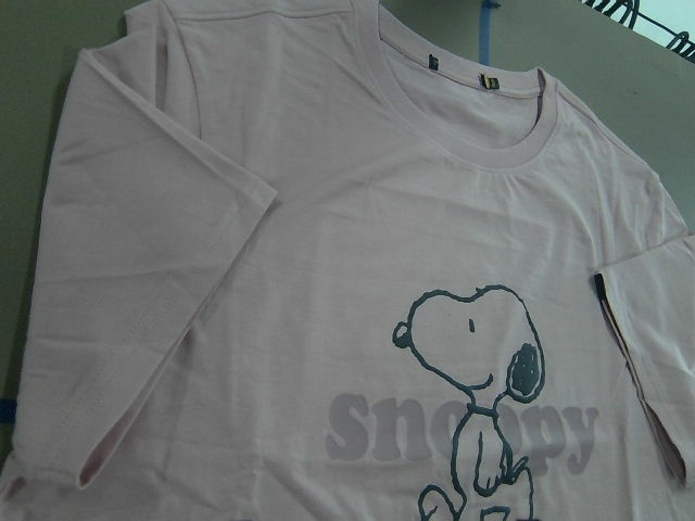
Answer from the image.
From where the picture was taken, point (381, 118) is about 34.2 cm away.
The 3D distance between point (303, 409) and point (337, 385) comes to 2.4 cm.
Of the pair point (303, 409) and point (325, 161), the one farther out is point (325, 161).
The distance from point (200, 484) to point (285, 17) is 28.0 cm.
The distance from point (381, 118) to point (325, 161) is 5.7 cm.
